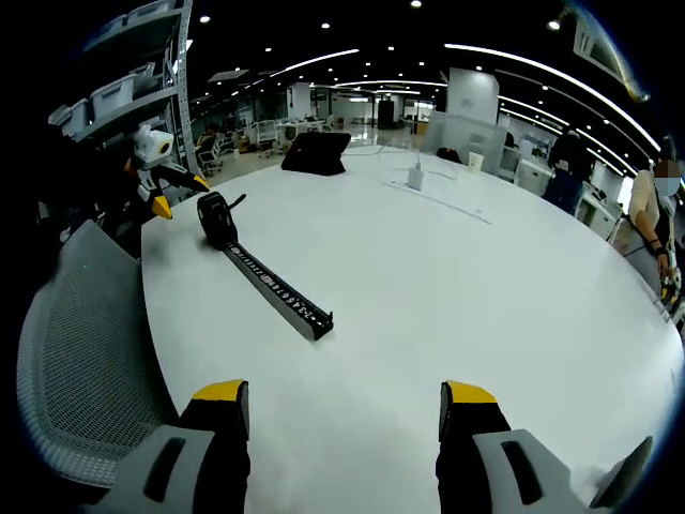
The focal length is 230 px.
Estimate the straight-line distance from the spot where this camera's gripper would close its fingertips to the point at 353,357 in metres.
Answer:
0.071

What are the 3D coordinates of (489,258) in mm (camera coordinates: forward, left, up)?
(298, -222, 20)

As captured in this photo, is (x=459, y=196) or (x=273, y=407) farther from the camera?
(x=459, y=196)

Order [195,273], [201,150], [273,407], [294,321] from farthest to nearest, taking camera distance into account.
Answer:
[201,150] → [195,273] → [294,321] → [273,407]

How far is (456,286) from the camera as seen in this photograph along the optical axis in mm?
258

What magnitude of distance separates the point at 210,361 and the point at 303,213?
0.969 feet

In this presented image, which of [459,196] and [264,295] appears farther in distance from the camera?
[459,196]

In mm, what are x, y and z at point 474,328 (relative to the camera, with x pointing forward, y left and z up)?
(211, -139, -61)

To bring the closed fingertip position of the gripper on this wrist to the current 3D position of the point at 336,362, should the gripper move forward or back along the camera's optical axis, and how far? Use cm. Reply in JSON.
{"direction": "forward", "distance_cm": 6.5}

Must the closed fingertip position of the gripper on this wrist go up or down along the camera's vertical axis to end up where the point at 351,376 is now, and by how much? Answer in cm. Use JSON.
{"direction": "down", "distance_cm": 2.8}

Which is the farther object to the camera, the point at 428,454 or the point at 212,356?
the point at 212,356

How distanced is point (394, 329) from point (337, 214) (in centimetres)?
24.4

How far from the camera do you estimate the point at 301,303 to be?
228 mm

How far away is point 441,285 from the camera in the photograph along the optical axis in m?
0.259

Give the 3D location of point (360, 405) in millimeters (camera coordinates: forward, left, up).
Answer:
(160, -12, -108)

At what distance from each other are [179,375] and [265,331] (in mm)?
110

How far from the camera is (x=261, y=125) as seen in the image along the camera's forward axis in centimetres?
387.6

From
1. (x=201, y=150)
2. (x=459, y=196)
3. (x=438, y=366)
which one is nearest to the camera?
(x=438, y=366)

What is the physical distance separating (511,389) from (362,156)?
2.543 ft

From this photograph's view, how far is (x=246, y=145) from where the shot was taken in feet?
13.548

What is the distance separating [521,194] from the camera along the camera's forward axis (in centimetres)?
55.7

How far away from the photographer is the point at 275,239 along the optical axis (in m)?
0.336

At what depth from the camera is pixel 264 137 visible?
394.5 cm

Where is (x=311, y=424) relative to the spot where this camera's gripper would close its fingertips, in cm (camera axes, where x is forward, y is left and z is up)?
(2.2, 3.0, -5.8)

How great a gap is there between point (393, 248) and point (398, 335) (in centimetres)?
14.2

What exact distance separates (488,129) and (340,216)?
1063mm

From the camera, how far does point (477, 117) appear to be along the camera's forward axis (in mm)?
3173
